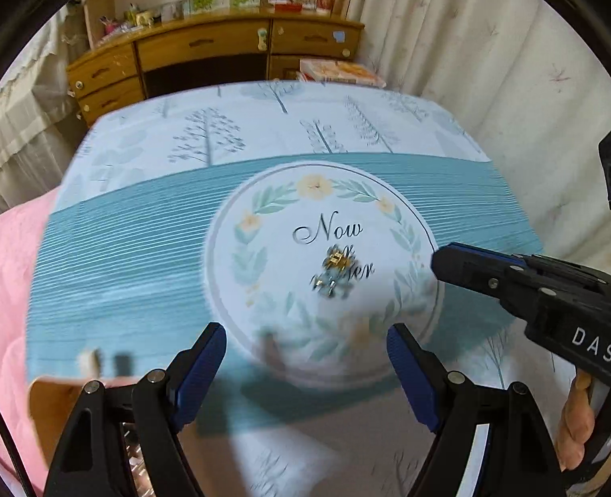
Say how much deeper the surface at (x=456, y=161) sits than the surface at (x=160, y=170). Roughly 8.1 centimeters.
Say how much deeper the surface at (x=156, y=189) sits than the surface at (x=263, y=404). Roughly 7.1 centimeters.
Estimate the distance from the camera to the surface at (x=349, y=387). Roughly 14.6 centimeters.
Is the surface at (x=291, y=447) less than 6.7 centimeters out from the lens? No.
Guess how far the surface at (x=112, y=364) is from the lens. Roughly 12.7 centimeters.
